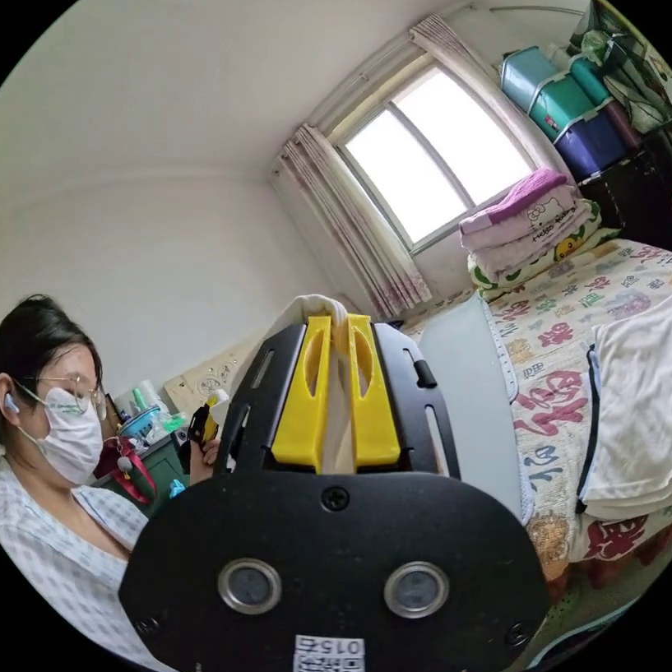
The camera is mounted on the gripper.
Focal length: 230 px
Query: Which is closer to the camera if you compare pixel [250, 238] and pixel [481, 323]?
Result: pixel [481, 323]
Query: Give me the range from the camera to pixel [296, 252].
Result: 3.60 metres
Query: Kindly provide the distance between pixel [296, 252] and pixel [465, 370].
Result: 3.19 metres
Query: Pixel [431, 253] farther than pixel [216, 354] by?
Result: 0.65 metres
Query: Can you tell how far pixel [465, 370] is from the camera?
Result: 1.19 metres
